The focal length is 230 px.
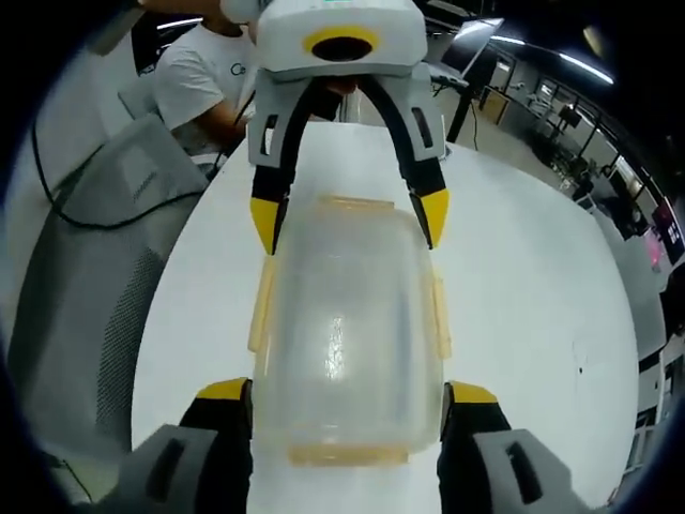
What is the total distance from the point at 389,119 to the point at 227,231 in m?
0.215

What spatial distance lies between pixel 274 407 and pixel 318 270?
11.7cm

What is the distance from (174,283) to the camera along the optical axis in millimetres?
203

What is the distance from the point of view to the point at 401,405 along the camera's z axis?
0.135 metres

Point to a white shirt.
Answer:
[203, 75]

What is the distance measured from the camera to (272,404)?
0.436 ft

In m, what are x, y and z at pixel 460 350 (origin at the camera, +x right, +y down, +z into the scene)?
(0.115, 0.077, 0.193)

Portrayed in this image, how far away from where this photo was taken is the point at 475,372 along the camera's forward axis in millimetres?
182

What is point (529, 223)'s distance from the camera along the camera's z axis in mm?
309

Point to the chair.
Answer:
(75,278)

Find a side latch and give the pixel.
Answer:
(260,305)

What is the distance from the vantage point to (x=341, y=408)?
13.4 cm

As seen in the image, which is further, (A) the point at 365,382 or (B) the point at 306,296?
(B) the point at 306,296

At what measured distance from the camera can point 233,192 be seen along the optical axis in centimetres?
27.7

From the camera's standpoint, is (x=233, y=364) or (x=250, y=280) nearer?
(x=233, y=364)

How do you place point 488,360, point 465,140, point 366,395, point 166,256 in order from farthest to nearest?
point 465,140 > point 166,256 > point 488,360 > point 366,395

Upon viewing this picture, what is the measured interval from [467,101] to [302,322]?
2.638 feet

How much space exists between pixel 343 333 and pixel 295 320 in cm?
3.7

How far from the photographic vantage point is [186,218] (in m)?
0.266

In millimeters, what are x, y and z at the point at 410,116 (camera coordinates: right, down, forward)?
(39, -92, 106)
